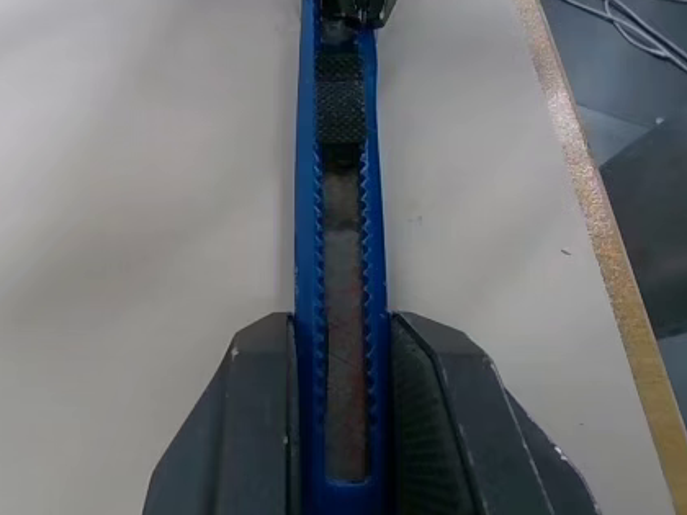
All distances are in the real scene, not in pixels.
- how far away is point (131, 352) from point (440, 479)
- approximately 0.063 metres
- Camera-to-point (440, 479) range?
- approximately 0.068 metres
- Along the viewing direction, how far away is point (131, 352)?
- approximately 0.109 metres
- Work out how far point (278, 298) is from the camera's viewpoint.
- approximately 0.111 metres
